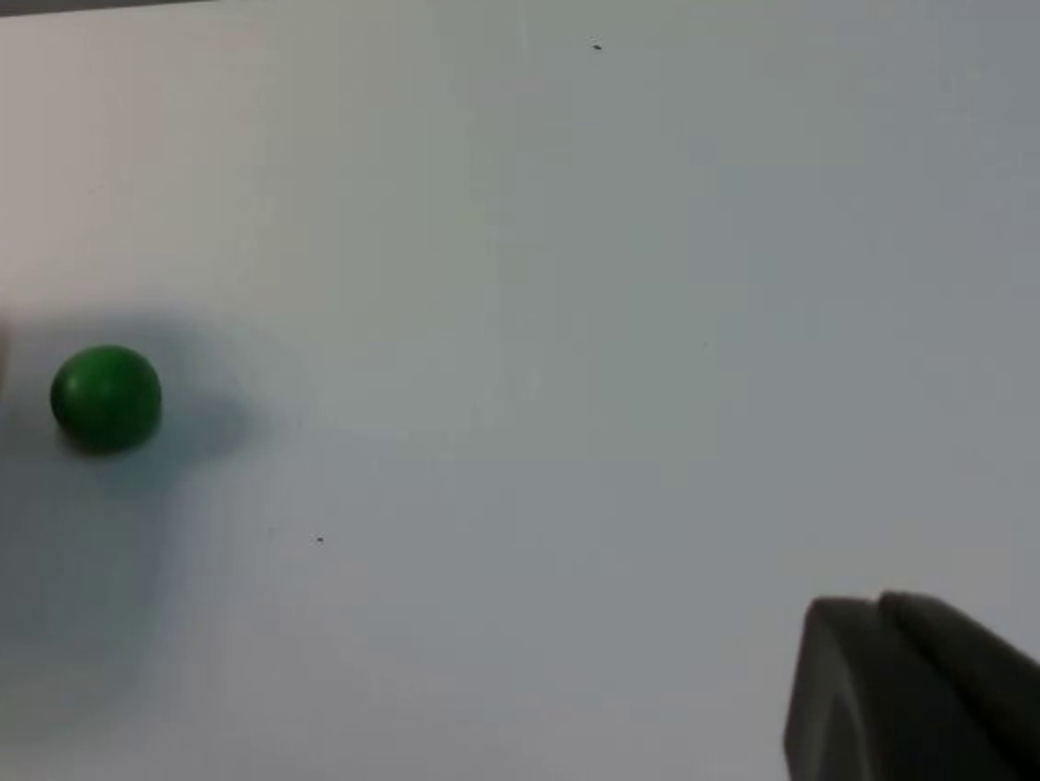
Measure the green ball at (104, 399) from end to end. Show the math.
Real size ≈ 4.3 cm
Opposite edges: (52, 399), (161, 399)
Size in pixels = 161 - 52 = 109 px
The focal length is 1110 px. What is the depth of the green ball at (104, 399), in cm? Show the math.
Depth = focal length · real size / size in pixels = 1110 · 4.3 / 109 = 43.8 cm
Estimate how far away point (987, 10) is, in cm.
66.8
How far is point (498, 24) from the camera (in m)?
0.680
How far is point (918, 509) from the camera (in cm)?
43.7
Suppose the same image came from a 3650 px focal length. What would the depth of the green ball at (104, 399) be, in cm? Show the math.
Depth = focal length · real size / size in pixels = 3650 · 4.3 / 109 = 144.0 cm
